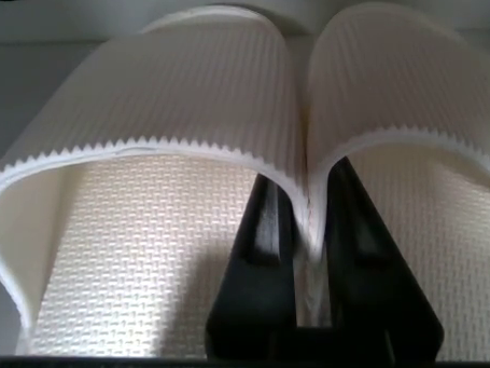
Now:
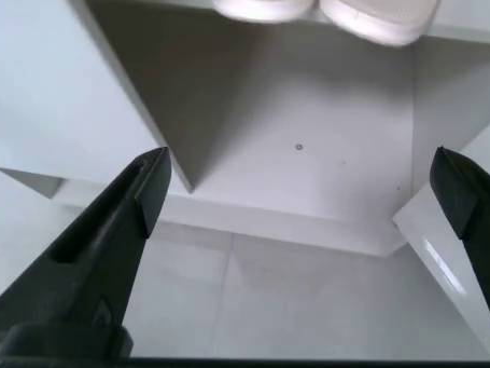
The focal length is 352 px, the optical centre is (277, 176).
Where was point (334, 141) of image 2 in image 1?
out of view
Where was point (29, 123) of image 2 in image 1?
out of view
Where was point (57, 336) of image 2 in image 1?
on the gripper
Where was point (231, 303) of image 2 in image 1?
out of view
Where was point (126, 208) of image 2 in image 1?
on the gripper
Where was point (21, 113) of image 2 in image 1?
out of view
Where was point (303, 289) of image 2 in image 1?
out of view
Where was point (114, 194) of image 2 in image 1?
on the gripper
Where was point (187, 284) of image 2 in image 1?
out of view
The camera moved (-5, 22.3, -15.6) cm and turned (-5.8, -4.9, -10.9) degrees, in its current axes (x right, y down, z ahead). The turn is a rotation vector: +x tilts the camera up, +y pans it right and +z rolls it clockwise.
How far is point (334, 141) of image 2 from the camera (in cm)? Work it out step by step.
Same point in image 1: out of view, so can't triangulate
Depth ≈ 42.8 cm
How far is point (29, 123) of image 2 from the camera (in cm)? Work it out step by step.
Same point in image 1: out of view, so can't triangulate
Depth ≈ 30.7 cm
